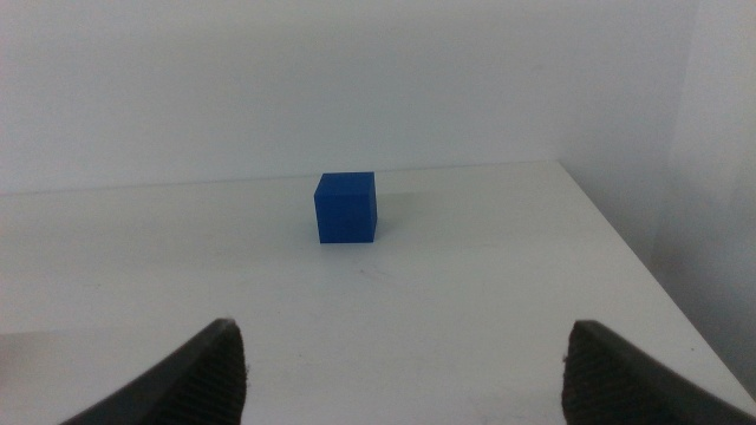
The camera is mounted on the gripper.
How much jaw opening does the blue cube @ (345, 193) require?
Approximately 5.4cm
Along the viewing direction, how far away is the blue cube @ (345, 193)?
Approximately 47.1cm
